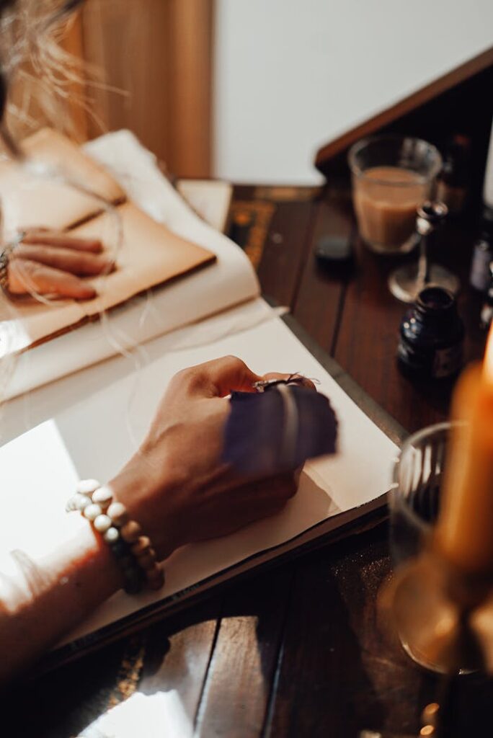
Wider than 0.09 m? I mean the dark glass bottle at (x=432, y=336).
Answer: No
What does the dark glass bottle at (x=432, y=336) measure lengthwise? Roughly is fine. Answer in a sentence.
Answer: The actual length of the dark glass bottle at (x=432, y=336) is close to 0.05 m.
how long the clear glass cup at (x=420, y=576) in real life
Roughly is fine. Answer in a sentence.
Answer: The estimate for the length of the clear glass cup at (x=420, y=576) is 0.10 m.
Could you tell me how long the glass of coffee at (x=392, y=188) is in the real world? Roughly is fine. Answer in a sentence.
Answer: In the real world, the longest dimension of the glass of coffee at (x=392, y=188) is about 0.08 m.
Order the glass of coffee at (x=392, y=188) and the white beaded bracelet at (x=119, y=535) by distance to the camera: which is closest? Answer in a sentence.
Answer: Weighing the glass of coffee at (x=392, y=188) against the white beaded bracelet at (x=119, y=535) for camera distance, the nearer is the white beaded bracelet.
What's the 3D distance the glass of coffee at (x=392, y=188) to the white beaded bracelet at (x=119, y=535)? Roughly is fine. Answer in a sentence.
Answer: The glass of coffee at (x=392, y=188) and the white beaded bracelet at (x=119, y=535) are 0.35 m apart.
